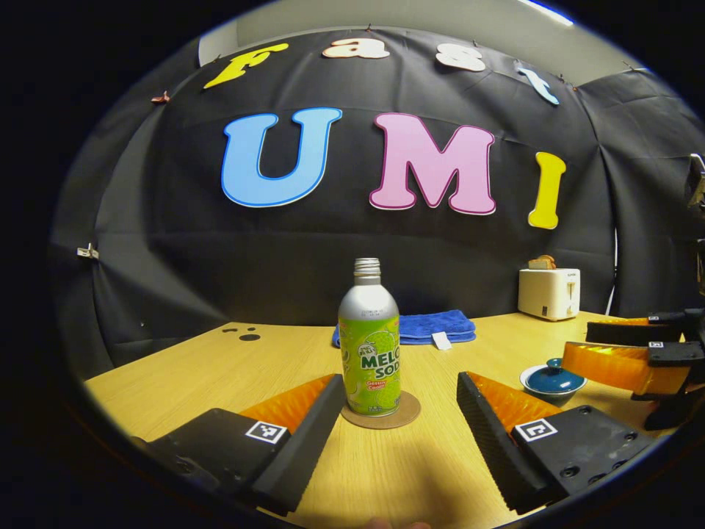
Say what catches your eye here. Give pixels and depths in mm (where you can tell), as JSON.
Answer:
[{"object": "round coaster", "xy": [399, 415], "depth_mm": 200}, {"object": "water bottle", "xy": [369, 345]}, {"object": "wooden table", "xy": [208, 367]}]

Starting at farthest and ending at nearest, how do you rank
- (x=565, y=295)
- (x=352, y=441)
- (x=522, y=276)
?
1. (x=522, y=276)
2. (x=565, y=295)
3. (x=352, y=441)

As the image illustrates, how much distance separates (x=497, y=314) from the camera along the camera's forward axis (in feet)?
1.818

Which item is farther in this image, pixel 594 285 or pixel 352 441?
pixel 594 285

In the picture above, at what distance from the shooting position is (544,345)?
310 millimetres

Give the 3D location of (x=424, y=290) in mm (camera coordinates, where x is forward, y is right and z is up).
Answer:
(536, 171, -71)

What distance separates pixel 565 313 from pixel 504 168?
476 mm

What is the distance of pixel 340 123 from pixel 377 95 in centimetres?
13.8

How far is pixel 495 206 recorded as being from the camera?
49.1cm

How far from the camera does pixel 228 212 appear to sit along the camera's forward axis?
1.629ft

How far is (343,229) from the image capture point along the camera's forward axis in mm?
500

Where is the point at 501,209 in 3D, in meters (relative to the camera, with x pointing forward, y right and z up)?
(0.497, 0.373, 0.164)

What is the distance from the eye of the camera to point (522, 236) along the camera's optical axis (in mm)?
514

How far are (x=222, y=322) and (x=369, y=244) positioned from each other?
0.458m

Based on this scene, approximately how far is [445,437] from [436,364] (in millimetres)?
184

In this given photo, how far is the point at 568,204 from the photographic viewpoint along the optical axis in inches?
18.81

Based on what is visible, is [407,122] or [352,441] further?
[407,122]

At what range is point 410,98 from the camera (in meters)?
0.441
